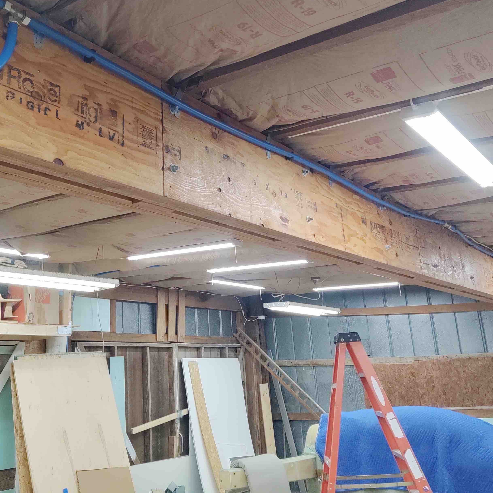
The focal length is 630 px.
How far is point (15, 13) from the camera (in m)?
1.560
